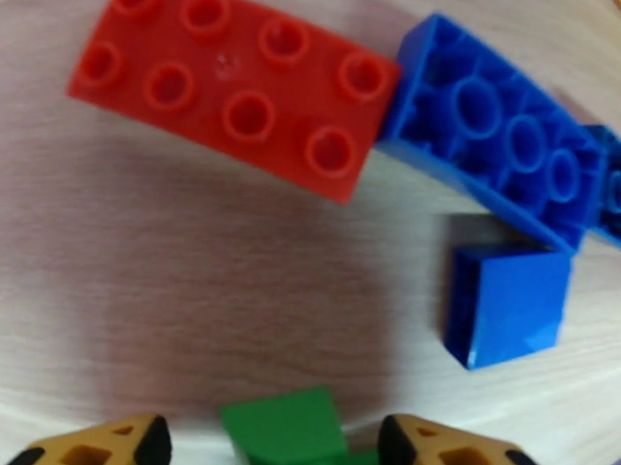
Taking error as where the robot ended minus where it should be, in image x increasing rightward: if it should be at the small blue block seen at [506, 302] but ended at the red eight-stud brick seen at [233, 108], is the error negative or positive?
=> Negative
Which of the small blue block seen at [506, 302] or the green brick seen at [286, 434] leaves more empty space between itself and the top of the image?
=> The green brick
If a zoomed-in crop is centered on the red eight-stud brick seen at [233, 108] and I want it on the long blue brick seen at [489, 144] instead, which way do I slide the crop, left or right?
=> Right
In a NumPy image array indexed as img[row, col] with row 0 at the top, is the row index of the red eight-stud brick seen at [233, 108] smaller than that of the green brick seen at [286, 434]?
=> Yes
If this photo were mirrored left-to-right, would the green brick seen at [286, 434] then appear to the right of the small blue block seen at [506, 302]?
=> Yes
